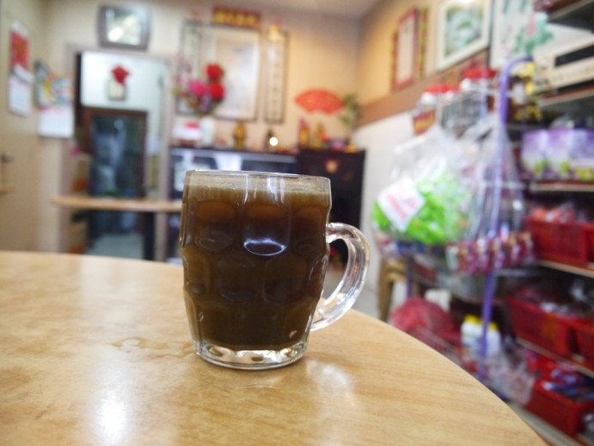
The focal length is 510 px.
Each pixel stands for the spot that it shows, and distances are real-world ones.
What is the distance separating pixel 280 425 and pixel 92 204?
3.10 metres

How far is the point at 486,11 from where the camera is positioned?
324 cm

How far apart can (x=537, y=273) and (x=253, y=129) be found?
4.11 meters

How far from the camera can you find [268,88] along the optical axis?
5.82 metres

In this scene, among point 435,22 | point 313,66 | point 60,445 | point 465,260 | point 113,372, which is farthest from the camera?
point 313,66

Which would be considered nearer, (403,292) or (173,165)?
(403,292)

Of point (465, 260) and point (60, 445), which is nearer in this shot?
point (60, 445)

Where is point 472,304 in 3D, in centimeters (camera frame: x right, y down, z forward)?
(90, 42, 260)

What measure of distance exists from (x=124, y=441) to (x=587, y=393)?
6.93 feet

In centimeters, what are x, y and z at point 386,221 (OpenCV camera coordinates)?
(38, -1, 214)

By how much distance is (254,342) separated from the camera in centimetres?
49

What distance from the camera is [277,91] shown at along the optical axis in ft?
19.1

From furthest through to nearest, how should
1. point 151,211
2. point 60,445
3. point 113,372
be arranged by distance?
1. point 151,211
2. point 113,372
3. point 60,445

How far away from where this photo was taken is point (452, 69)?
3.71 m

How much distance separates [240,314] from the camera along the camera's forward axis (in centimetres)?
50

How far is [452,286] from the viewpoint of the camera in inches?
92.8

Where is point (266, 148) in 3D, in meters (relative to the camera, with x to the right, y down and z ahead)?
(-0.34, -0.83, 5.66)

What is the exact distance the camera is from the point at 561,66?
1.93m

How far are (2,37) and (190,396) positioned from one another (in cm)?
494

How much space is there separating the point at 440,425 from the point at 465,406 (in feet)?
0.16

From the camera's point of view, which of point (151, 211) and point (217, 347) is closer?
point (217, 347)

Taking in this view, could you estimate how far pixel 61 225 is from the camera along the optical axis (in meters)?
5.71

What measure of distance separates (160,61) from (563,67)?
4.70m
